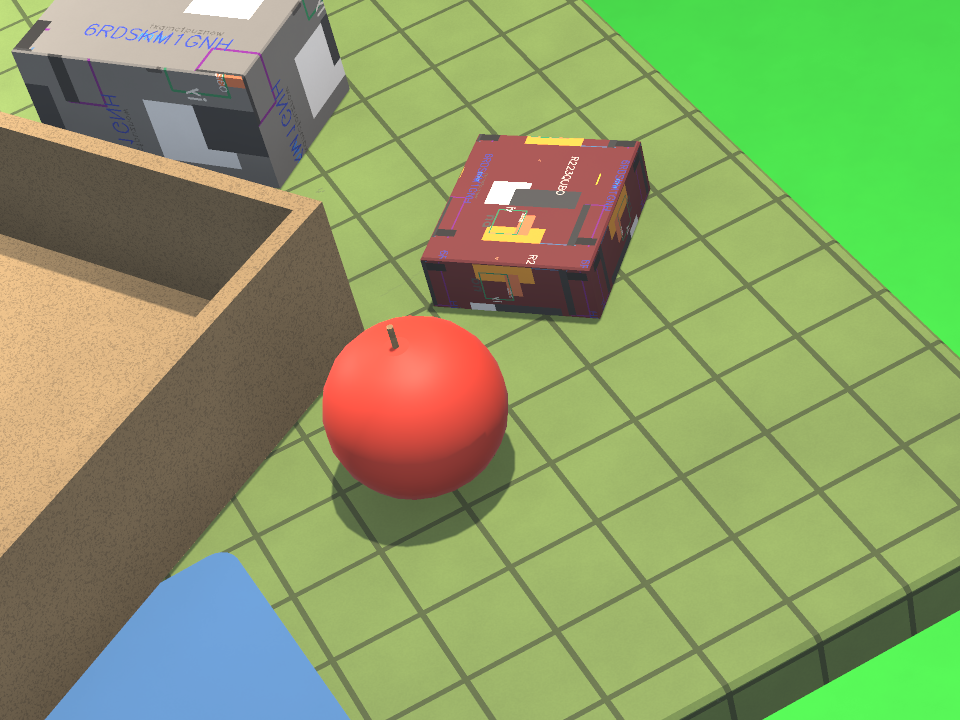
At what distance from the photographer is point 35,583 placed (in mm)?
817

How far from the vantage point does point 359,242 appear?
1001mm

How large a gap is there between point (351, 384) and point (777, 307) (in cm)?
18.2

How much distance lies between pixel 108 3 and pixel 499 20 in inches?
7.21

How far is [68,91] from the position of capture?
1050mm

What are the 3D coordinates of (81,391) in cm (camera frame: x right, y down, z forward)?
(-16.5, 1.3, 96.1)

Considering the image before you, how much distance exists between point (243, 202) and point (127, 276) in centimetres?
11.2

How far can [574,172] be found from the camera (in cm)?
96.0

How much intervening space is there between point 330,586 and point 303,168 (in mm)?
252

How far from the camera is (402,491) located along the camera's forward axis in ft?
2.815

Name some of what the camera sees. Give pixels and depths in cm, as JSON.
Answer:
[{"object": "box", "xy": [537, 225], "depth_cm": 94.1}]

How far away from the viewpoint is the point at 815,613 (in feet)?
2.647

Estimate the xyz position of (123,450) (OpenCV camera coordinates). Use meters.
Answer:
(-0.129, 0.033, 0.839)

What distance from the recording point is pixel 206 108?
101.8 cm

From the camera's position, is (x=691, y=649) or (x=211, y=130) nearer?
(x=691, y=649)

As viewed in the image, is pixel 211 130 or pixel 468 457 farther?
pixel 211 130

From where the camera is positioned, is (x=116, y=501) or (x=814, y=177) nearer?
(x=116, y=501)

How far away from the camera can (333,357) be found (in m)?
0.936
